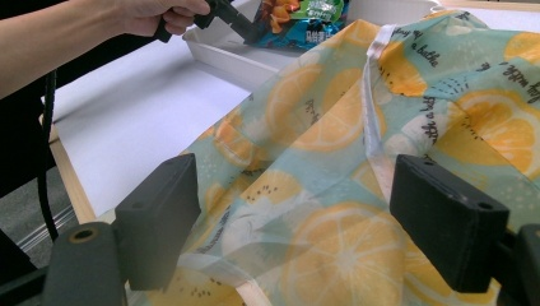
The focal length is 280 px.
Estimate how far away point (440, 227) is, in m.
0.072
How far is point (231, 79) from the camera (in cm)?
37.5
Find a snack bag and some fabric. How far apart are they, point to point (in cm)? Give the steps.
Snack bag: at (297, 22), depth ≈ 36.3 cm
Fabric: at (420, 88), depth ≈ 13.4 cm
Offset in the image plane ≈ 14.5 cm
Depth offset = 36.3 − 13.4 = 22.9 cm
Total distance = √(offset in the image plane² + depth offset²) = √(14.5² + 22.9²) = 27.1 cm
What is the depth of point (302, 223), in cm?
11.3
